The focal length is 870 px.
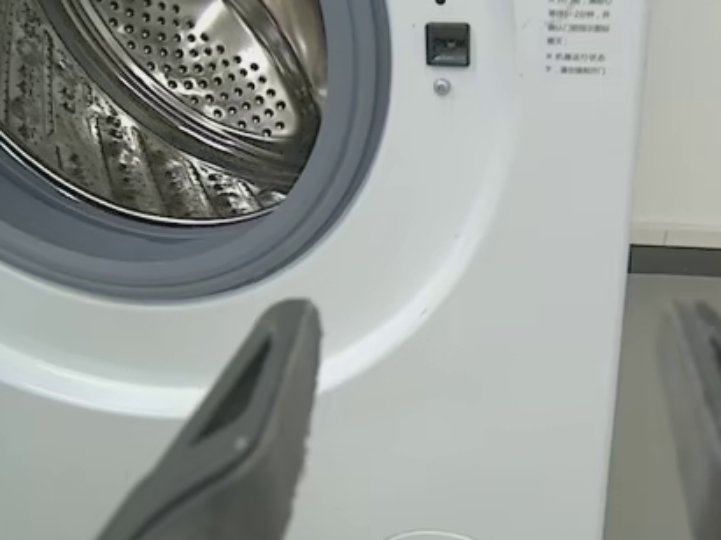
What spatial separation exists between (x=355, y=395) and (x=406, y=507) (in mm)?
103

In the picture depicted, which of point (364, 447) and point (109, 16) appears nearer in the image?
point (364, 447)

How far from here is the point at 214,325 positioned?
0.569 m

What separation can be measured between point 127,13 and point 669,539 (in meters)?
0.719

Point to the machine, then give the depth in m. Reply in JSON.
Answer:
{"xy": [479, 355], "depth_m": 0.509}

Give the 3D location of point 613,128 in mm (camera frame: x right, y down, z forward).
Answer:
(123, -70, 415)

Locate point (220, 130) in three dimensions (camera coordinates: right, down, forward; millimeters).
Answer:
(-144, -144, 917)

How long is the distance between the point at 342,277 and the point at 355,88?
12.0cm

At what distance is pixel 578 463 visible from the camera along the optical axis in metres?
0.538

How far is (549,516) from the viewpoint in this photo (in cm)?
56.9

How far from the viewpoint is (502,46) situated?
421 millimetres

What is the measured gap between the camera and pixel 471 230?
477mm

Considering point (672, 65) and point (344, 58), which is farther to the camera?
point (672, 65)

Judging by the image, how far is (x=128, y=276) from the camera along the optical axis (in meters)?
0.568

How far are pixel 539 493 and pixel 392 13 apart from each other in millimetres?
319

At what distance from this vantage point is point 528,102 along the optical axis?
42.0cm

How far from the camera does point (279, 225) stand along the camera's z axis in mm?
516

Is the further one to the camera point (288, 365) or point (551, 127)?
point (551, 127)
